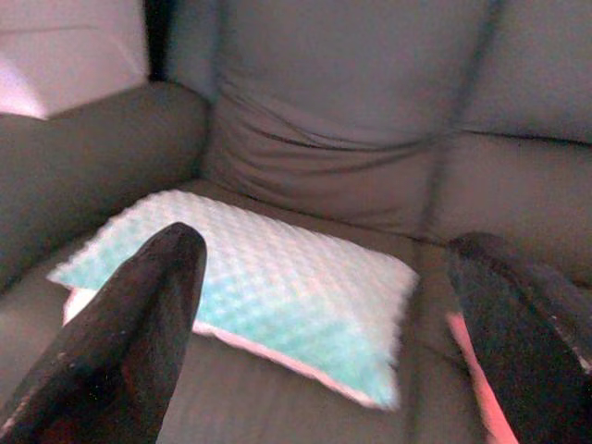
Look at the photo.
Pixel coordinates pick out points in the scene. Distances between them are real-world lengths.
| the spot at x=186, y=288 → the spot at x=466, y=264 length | 2.6 inches |
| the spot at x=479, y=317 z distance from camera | 3.4 inches |
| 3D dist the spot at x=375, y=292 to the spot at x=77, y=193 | 18.8 inches |
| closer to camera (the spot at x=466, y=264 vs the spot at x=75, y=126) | The spot at x=466, y=264 |
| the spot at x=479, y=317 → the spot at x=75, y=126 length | 28.3 inches |
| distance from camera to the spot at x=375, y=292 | 18.3 inches |
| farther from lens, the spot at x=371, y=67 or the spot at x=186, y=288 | The spot at x=371, y=67 |
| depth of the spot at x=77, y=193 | 23.0 inches |
